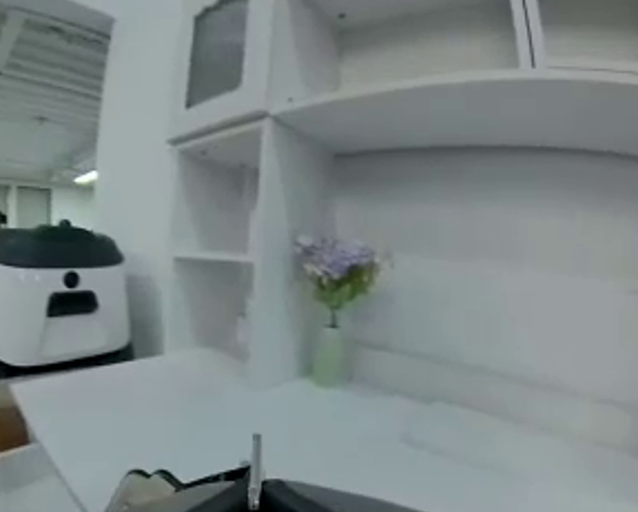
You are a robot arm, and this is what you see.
From the viewpoint of this photo, pixel (136,169) is 135.5 cm away.
The camera's distance to pixel (198,247) is greater than its distance to pixel (472,47) by 15.5 cm.
Straight-line distance, pixel (472,47) to pixel (255,180): 60.9 cm.
The segment joining pixel (198,247) and pixel (510,145) has a length of 71.5 cm.
